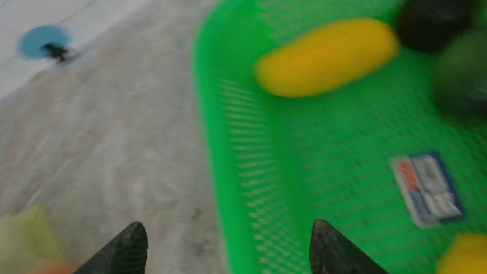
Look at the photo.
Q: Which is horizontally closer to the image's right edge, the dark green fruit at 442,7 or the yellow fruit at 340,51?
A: the dark green fruit
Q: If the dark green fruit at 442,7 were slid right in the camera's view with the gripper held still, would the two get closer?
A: no
